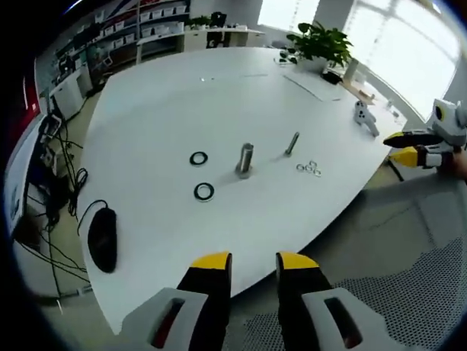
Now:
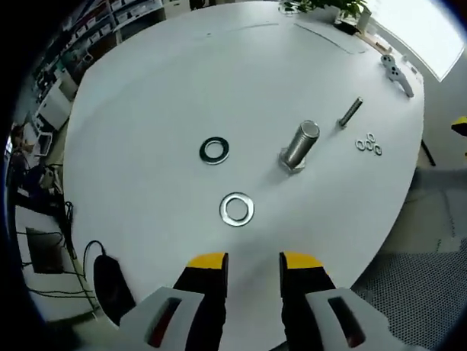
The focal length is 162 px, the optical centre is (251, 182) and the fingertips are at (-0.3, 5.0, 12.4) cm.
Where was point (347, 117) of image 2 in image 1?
[291, 147]
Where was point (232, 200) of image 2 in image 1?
[202, 187]
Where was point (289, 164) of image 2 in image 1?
[240, 172]
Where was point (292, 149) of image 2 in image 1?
[241, 161]
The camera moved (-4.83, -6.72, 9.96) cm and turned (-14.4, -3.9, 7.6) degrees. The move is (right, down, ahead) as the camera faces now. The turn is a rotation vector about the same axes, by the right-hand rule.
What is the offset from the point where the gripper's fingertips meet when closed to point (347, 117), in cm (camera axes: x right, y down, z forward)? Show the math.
Match in image 1: (291, 147)
Lens distortion: too large to triangulate
Depth ≈ 18.2 cm
Right of the camera ≈ 13.3 cm
Down from the camera ≈ -8.9 cm
From the fingertips = (right, down, depth) − fingertips = (13.3, -8.9, 18.2) − (-0.3, 5.0, 12.4) = (13.6, -13.9, 5.8) cm
Between the fingers? no
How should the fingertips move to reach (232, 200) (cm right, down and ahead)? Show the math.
Match in image 1: (202, 187)
Lens distortion: small
With the camera's turn undone = (202, 187) rotated by (14.4, 3.9, -7.6) degrees = (211, 152)
Disparity in y = 152 − 200 = -48 px
Pixels from centre = 152 − 182 = -30 px
Depth = (focal length × move down − pixels from centre × move ahead) / disparity = (162 × (-6.72) − (-30) × 9.96) / (-48) = (-1088.64 − (-298.8)) / (-48) = -789.84 / (-48) = 16.5 cm
Right of the camera = (x − centre x) × depth / focal length = (232 − 251) × 16.5 / 162 = -1.9 cm
Down from the camera = (y − centre y) × depth / focal length = (200 − 182) × 16.5 / 162 = 1.8 cm
From the fingertips = (right, down, depth) − fingertips = (-1.9, 1.8, 16.5) − (-0.3, 5.0, 12.4) = (-1.6, -3.2, 4.1) cm
Between the fingers? no
